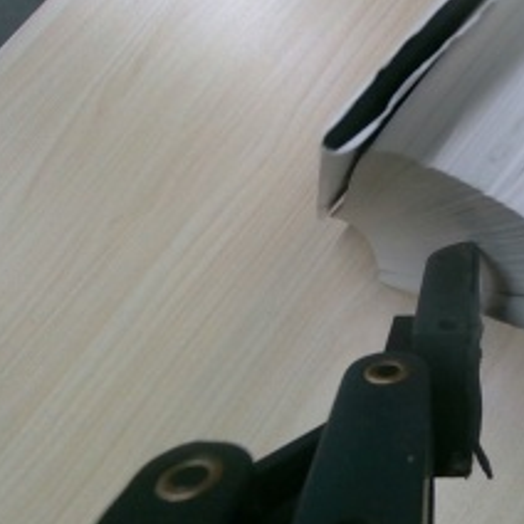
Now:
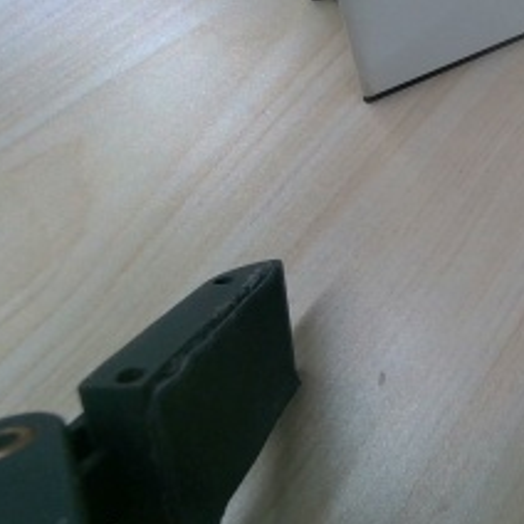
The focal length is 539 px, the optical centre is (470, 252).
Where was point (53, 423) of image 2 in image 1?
on the gripper
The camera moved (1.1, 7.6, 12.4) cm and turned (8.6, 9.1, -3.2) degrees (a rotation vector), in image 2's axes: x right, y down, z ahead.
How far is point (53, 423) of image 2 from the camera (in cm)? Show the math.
In image 1: it moves with the camera, so can't triangulate
Depth by eye ≈ 5.9 cm
